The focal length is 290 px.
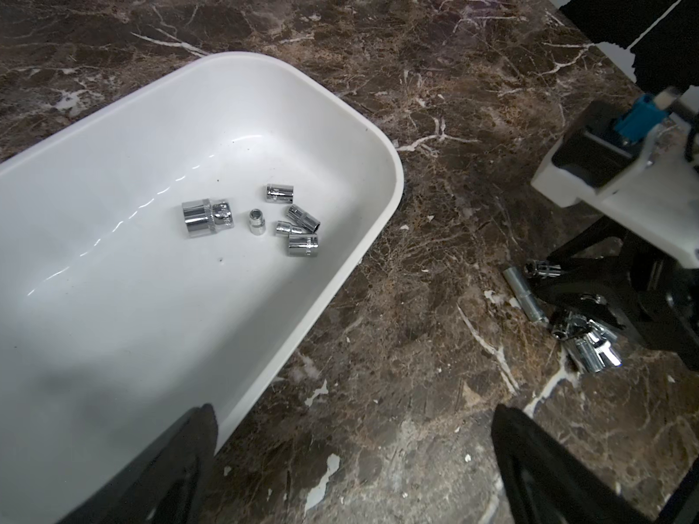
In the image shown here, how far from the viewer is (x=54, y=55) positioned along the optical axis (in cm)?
25.8

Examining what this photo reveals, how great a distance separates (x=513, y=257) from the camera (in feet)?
0.865

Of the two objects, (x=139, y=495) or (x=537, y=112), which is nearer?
(x=139, y=495)

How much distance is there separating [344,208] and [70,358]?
19.2 cm

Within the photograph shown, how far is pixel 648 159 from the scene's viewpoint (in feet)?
0.447

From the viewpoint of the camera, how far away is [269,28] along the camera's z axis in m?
0.326

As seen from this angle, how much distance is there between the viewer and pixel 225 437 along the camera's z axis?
12.1cm

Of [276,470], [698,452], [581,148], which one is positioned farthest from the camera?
[698,452]

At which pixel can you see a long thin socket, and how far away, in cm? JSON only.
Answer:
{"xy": [522, 294], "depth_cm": 24.1}

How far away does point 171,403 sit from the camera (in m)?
0.174

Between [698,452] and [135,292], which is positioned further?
[698,452]

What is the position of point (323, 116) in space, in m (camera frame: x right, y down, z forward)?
(-0.019, -0.101, 0.215)

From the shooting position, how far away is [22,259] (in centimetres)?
17.0

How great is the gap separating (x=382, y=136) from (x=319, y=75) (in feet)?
0.529

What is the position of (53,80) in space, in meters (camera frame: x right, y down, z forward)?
(-0.246, -0.142, 0.248)

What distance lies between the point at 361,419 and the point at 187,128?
0.730 ft

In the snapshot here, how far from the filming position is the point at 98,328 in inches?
7.14

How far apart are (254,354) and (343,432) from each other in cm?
7.3
